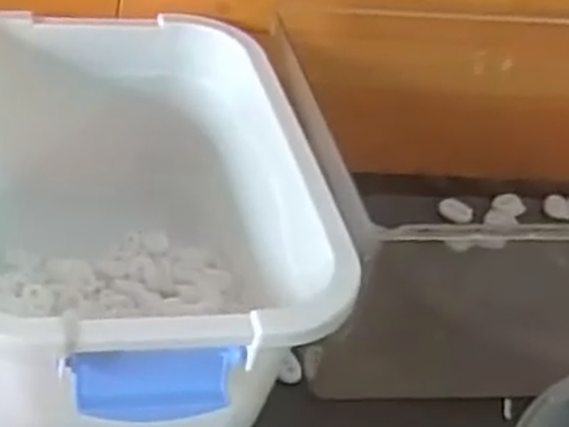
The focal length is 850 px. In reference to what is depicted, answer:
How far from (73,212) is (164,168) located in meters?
0.07

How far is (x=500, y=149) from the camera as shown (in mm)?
666

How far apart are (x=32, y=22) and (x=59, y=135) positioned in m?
0.07

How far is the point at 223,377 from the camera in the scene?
0.37m

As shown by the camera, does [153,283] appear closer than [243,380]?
No

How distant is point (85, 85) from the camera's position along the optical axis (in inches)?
20.45

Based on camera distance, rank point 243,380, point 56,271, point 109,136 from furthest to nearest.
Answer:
point 109,136
point 56,271
point 243,380

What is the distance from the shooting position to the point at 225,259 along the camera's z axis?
524mm

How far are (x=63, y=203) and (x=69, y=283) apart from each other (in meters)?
0.08

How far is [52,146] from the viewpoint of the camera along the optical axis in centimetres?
52.8

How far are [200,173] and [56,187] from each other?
0.310 ft

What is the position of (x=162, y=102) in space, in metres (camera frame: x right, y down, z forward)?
(-0.078, -0.070, 0.537)

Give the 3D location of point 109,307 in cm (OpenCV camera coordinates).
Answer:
(-10.1, 5.4, 47.9)

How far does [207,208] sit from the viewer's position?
0.56 metres

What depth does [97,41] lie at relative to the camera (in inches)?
20.08

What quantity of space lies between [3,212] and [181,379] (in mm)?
222

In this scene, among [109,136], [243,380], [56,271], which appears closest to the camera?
[243,380]

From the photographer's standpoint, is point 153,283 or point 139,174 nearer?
point 153,283

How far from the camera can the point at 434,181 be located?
668 millimetres

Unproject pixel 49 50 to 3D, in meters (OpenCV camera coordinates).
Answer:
(-0.142, -0.099, 0.500)

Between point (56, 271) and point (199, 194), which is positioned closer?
point (56, 271)

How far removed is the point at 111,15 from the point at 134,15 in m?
0.01

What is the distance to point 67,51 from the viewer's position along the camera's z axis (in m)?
0.51
